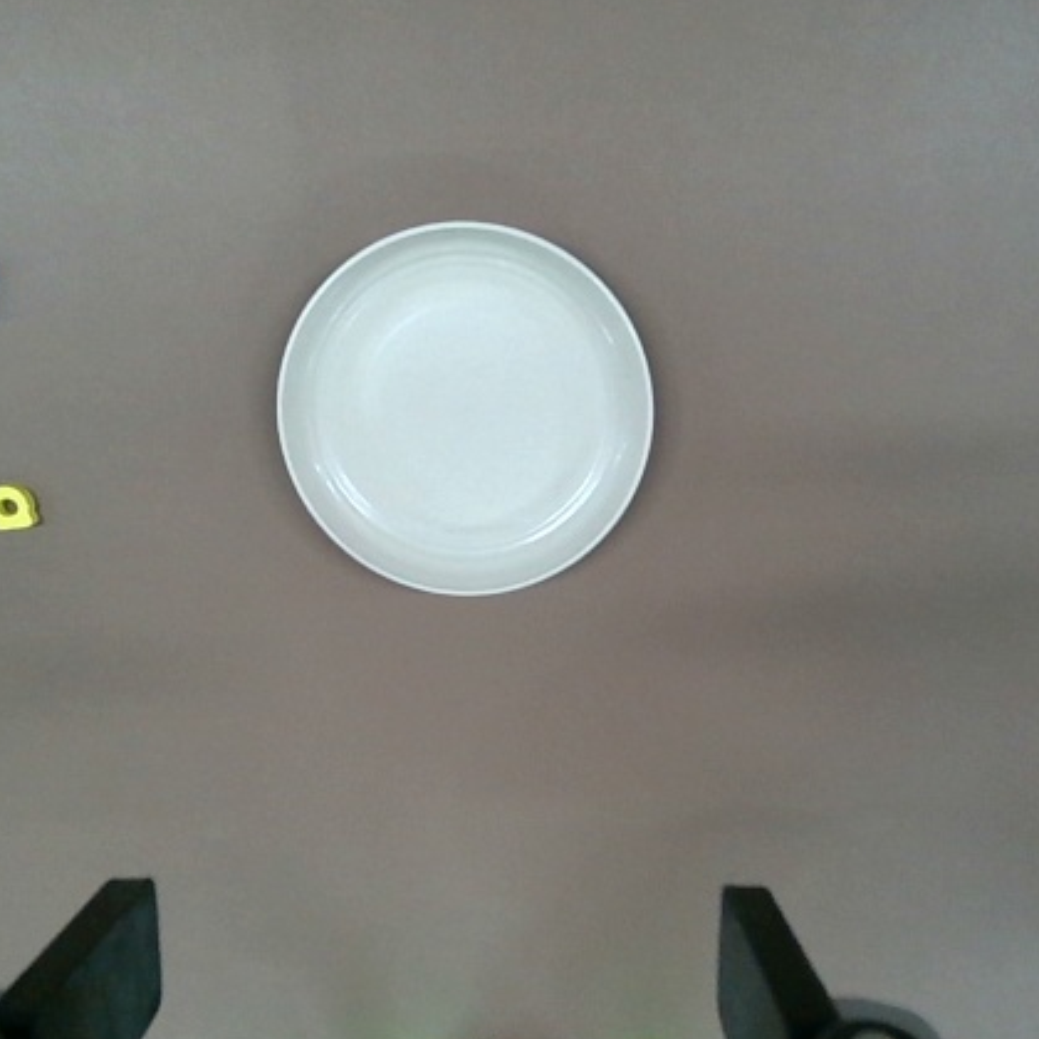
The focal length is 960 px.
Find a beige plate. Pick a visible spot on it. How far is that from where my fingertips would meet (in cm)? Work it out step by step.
Where the fingertips would meet: pixel (447, 906), depth ≈ 16.4 cm
Beige plate: pixel (466, 409), depth ≈ 52.5 cm
Ahead = object depth - fingertip depth = 52.5 - 16.4 = 36.1 cm
Right of the fingertips ≈ -1.4 cm
Down from the fingertips ≈ -14.1 cm
Distance = √(ahead² + right² + down²) = √(36.1² + (-1.4)² + (-14.1)²) = 38.8 cm
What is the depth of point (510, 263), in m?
0.494
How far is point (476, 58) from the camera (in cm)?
47.3
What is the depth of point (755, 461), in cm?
53.9
